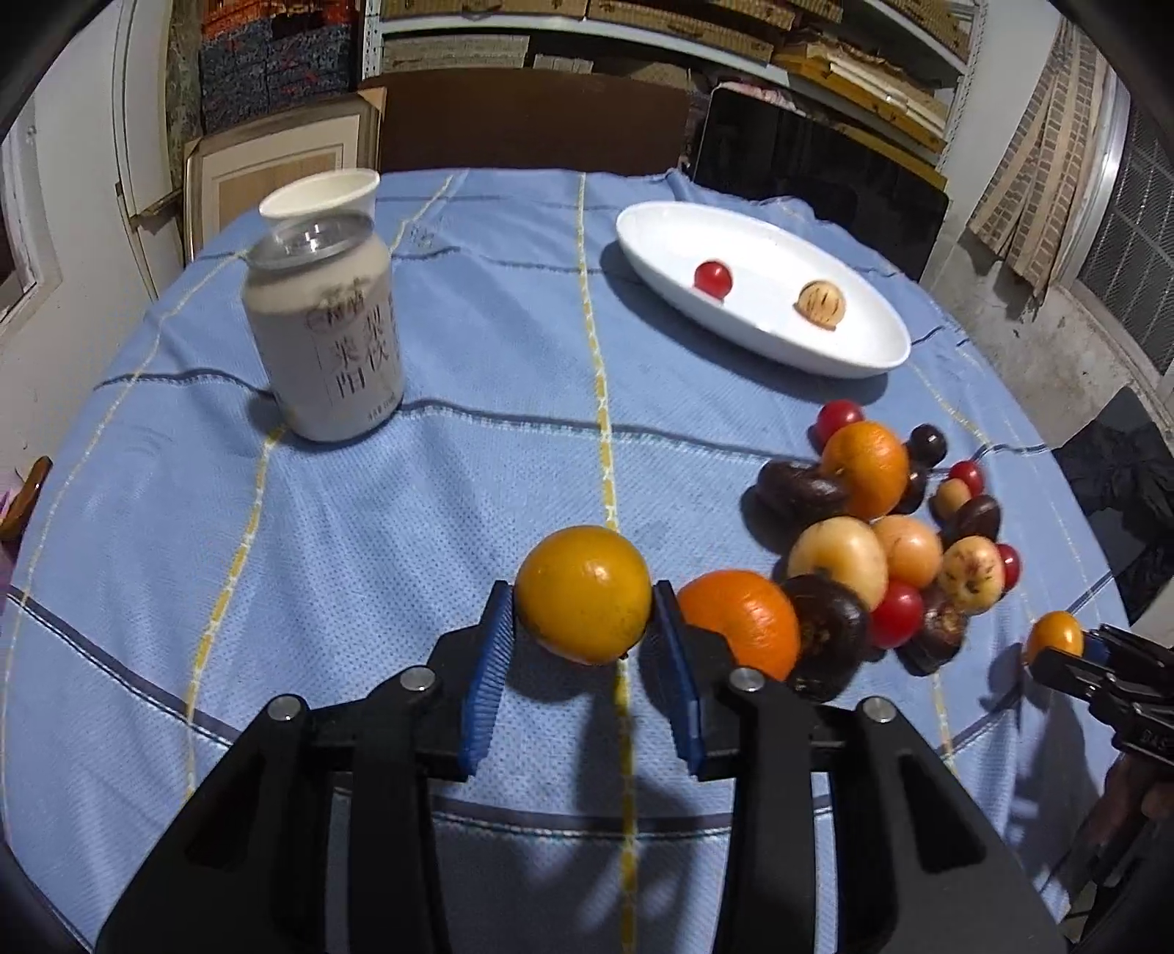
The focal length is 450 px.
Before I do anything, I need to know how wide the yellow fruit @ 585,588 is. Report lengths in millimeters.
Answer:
Close to 35 millimeters.
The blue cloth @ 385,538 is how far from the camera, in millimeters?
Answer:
Estimated at 159 millimeters.
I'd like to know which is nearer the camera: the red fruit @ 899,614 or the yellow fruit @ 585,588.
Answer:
The yellow fruit is in front.
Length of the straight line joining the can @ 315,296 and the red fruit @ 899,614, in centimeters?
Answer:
Somewhere around 25.0 centimeters.
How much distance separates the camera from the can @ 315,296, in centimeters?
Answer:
12.8 centimeters from the camera.
